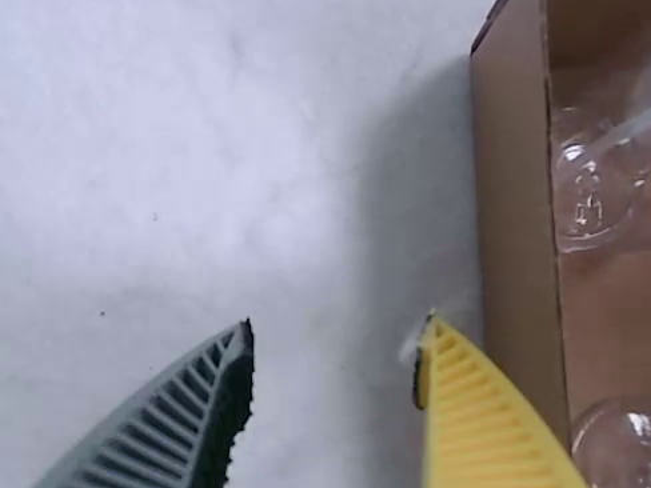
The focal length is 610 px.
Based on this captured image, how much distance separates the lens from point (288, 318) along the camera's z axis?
166 millimetres

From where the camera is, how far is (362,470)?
0.545 ft

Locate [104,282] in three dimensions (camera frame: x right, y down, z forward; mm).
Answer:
(-60, 10, 162)

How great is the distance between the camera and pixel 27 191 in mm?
161

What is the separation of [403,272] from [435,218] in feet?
0.06

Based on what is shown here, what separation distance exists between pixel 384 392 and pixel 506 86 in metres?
0.09

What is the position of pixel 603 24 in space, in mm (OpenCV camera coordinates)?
(67, -53, 152)

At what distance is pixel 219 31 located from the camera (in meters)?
0.17

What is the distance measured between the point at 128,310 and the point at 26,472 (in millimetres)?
50

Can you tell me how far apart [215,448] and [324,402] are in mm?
68

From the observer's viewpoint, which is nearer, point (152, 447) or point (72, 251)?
point (152, 447)

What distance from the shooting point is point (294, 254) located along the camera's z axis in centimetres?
16.7

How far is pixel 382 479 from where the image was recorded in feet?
0.55

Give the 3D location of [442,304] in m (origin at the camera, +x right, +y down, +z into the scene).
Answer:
(0.032, 0.017, 0.170)

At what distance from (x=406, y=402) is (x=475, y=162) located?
0.225 ft

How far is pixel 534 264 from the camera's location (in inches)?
5.08

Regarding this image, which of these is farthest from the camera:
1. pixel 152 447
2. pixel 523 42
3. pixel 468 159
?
pixel 468 159

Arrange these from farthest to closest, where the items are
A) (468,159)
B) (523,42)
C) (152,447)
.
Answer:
1. (468,159)
2. (523,42)
3. (152,447)

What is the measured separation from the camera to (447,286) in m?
0.17

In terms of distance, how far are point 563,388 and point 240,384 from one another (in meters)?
0.06

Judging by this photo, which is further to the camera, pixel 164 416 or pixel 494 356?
pixel 494 356

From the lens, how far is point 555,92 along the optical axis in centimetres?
17.2
